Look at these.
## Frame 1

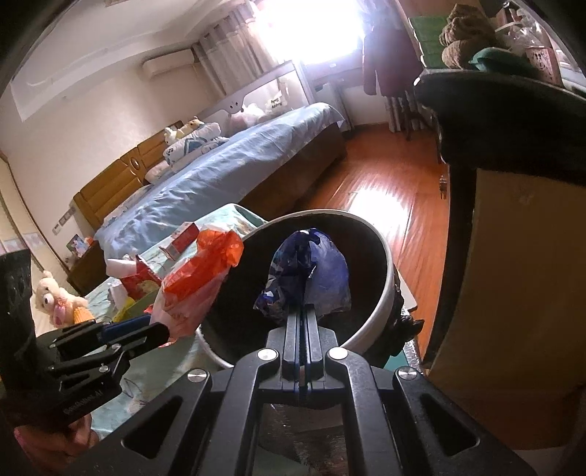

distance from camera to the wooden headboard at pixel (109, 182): 1.8 metres
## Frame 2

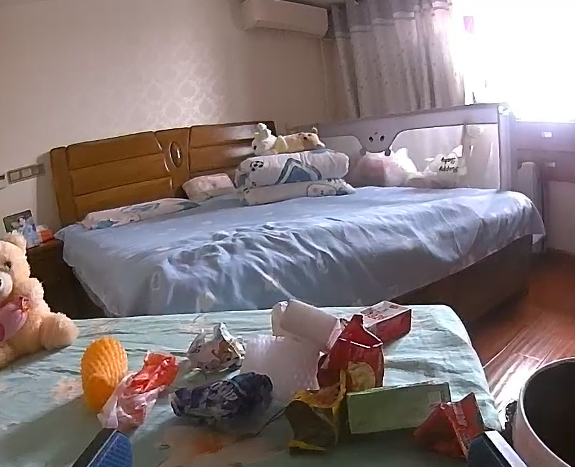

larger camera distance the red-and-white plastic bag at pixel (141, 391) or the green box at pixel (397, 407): the red-and-white plastic bag
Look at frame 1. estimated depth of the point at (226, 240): 0.2 metres
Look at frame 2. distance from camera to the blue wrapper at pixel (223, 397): 0.3 metres
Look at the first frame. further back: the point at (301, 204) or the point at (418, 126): the point at (418, 126)
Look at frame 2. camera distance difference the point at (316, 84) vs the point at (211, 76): 0.6 metres
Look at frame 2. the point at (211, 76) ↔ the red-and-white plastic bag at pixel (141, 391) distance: 3.1 metres
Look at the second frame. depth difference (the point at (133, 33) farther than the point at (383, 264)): 1.6 metres
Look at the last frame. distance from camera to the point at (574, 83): 2.1 metres
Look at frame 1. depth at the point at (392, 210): 1.0 metres
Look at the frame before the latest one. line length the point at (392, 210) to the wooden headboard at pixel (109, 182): 2.8 metres
